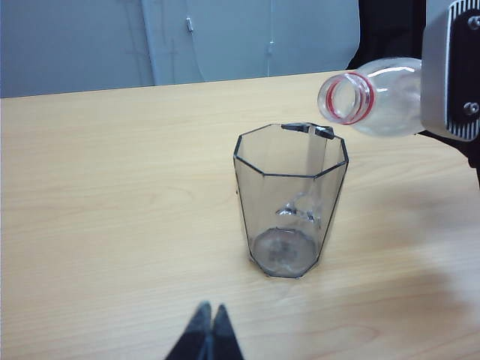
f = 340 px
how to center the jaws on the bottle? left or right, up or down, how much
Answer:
Move 90 millimeters right and 18 millimeters up to align with the bottle.
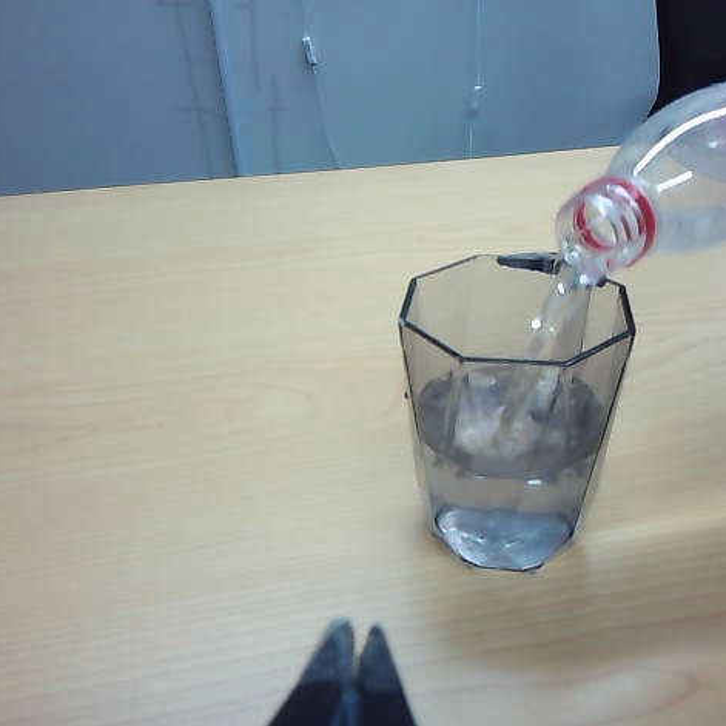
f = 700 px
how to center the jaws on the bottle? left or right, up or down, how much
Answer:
Move 93 millimeters right and 17 millimeters up to align with the bottle.
